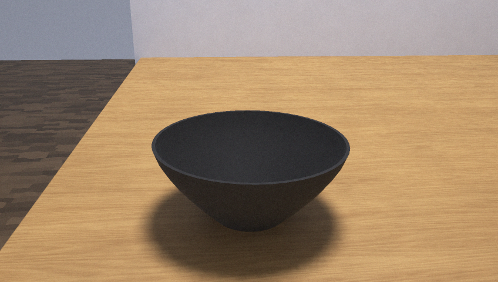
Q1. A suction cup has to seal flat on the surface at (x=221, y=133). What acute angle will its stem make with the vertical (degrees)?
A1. 60

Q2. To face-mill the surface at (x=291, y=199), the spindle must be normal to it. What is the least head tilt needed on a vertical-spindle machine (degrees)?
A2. 59

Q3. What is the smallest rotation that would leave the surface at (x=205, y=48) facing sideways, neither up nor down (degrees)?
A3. 0

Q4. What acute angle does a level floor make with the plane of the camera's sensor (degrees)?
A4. 68

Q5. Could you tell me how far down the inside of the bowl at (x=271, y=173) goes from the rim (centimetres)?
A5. 5.2

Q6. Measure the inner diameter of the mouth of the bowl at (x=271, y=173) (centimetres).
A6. 12.3

